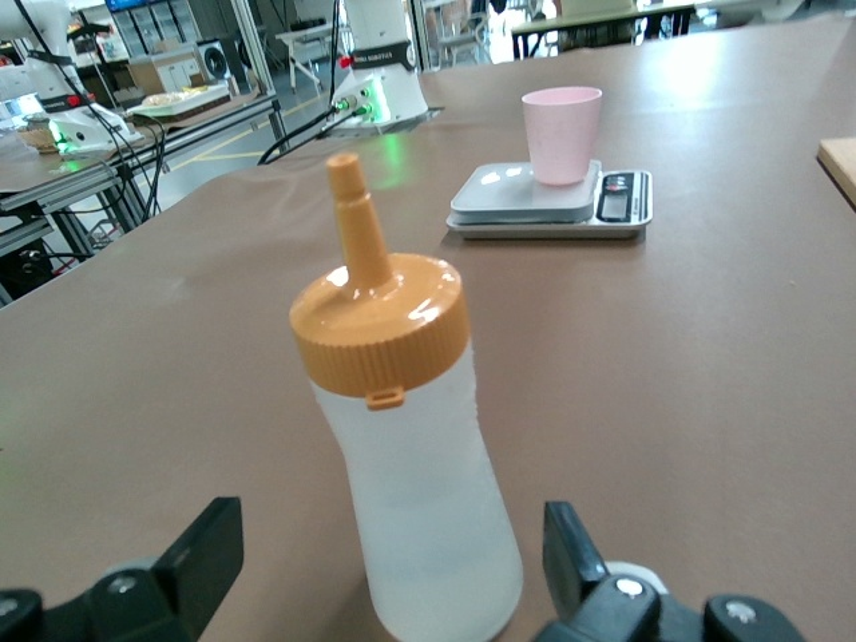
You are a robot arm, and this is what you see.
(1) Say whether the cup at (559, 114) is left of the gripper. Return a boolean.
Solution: false
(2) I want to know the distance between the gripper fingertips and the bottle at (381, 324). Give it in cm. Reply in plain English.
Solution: The bottle at (381, 324) is located 6.5 centimeters from the end effector's fingertips.
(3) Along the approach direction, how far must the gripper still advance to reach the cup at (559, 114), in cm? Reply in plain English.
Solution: In the gripper's forward direction, the gap from the tips to the cup at (559, 114) measures 34.5 centimeters.
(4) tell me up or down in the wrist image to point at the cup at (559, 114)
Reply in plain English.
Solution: To face the cup at (559, 114) head-on, the arm should shift in its camera frame up.
